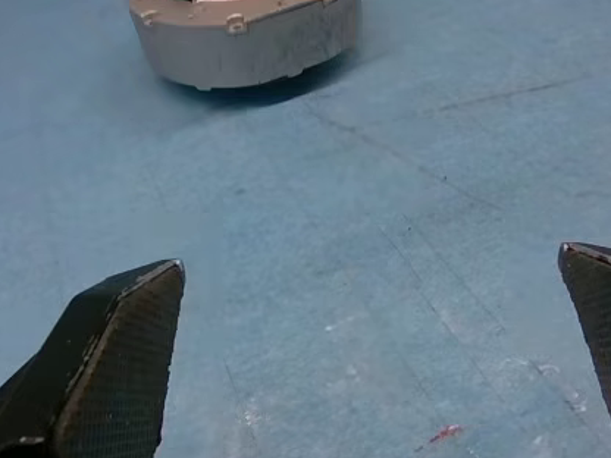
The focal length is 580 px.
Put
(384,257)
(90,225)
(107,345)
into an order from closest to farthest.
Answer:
(107,345)
(384,257)
(90,225)

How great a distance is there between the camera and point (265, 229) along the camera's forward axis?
18.2 centimetres

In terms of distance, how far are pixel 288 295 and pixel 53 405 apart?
0.10 m

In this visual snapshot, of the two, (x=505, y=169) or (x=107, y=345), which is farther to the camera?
(x=505, y=169)

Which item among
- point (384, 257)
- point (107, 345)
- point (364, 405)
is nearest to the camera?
point (107, 345)

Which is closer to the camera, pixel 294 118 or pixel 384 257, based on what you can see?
pixel 384 257

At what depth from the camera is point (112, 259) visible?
0.18 m

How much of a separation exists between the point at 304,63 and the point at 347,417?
0.14 m

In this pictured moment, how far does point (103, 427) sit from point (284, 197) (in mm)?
122

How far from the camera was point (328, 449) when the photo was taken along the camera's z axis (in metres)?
0.14

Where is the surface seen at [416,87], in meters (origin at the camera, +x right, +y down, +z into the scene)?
(0.043, -0.055, 0.220)

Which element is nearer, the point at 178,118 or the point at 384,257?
the point at 384,257

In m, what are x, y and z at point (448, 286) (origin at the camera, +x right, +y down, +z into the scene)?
(0.039, 0.016, 0.158)

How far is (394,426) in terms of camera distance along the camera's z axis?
137mm

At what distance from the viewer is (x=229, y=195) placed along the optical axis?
0.634 ft

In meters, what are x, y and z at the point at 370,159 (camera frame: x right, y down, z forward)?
(0.022, -0.024, 0.195)

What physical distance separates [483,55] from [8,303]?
195 mm

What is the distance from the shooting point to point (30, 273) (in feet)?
0.61

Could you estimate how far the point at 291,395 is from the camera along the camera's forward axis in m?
0.15

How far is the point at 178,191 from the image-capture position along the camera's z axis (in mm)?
199

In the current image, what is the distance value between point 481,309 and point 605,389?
0.06 meters

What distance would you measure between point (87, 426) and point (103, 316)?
0.01 m

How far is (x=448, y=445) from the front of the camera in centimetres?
13.2
